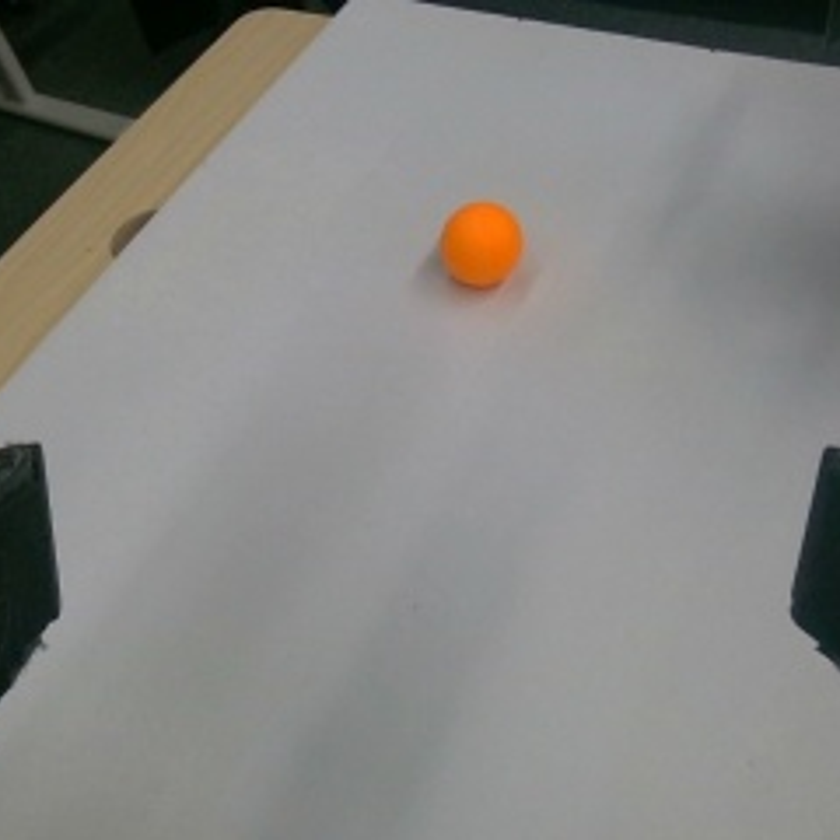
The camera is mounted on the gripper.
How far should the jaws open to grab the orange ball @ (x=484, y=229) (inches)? Best guess: 1.5 in.
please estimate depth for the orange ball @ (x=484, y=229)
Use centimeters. Looks like 36.0 cm.
